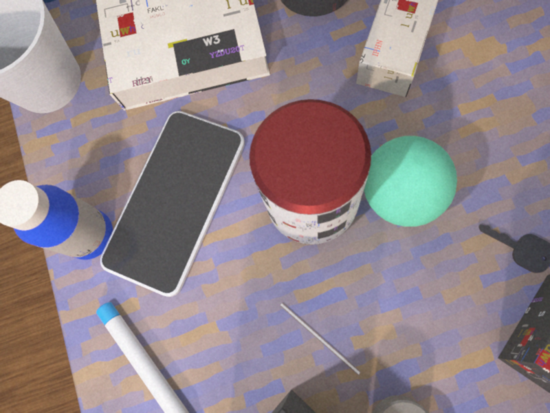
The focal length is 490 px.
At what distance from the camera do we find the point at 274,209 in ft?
1.02

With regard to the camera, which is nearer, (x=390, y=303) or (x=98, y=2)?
(x=390, y=303)

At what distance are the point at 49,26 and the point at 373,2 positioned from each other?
10.70 inches

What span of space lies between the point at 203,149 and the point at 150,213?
68mm

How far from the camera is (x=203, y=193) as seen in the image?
403mm

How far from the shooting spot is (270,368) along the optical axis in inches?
14.66

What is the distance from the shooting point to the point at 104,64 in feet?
1.48

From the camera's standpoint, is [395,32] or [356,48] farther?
[356,48]

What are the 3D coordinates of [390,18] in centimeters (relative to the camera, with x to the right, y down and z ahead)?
(9.2, -15.1, 39.7)

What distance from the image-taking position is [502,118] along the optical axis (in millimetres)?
405

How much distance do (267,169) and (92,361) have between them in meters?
0.22

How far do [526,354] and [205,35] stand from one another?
1.104 feet

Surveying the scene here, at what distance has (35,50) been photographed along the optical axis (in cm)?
36.4

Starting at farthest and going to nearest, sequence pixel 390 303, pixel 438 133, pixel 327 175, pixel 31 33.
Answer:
pixel 31 33 → pixel 438 133 → pixel 390 303 → pixel 327 175

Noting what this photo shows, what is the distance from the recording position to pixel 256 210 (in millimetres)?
404

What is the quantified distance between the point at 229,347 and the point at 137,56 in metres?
0.25

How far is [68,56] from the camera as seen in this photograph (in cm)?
41.7

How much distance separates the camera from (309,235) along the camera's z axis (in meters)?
0.35

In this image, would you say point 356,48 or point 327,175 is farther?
point 356,48

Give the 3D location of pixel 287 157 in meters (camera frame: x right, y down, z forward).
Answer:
(0.007, -0.029, 0.296)

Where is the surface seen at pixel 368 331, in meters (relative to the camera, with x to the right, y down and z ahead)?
(0.071, 0.094, 0.373)

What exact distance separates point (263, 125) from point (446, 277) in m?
0.19

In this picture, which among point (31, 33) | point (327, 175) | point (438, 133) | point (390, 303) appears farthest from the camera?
point (31, 33)
